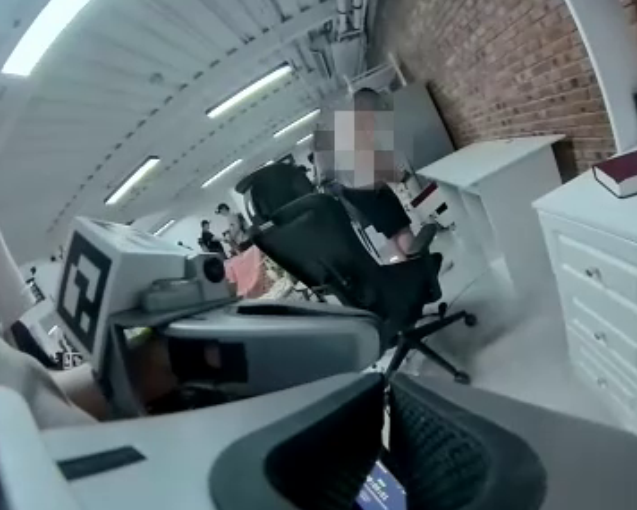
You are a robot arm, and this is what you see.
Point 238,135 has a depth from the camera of 4.06 metres.
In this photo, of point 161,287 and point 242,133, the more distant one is point 242,133.
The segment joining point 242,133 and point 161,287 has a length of 4.46 metres.
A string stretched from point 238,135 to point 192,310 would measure 4.48 metres.
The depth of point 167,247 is 0.18 metres.
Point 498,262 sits 1.42 metres from the camera.
